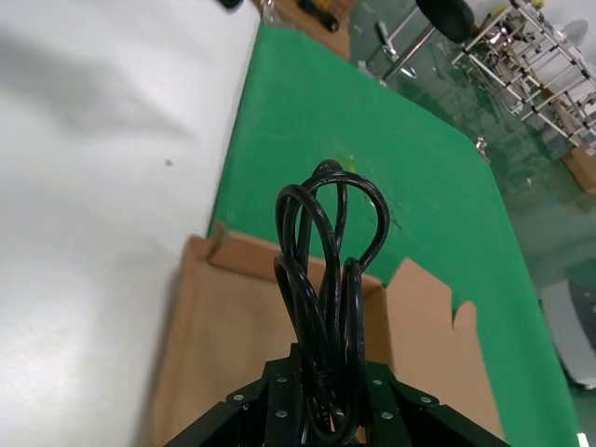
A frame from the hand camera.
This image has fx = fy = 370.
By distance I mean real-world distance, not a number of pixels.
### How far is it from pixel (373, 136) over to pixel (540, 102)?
approximately 4.940 meters

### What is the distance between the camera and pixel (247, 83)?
approximately 0.522 meters

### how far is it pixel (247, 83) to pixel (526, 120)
approximately 5.033 meters

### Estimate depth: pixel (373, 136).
approximately 0.631 meters

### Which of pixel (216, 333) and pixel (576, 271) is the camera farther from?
pixel (576, 271)

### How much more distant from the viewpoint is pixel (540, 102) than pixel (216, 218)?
approximately 4.063 meters

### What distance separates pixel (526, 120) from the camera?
approximately 4.490 meters

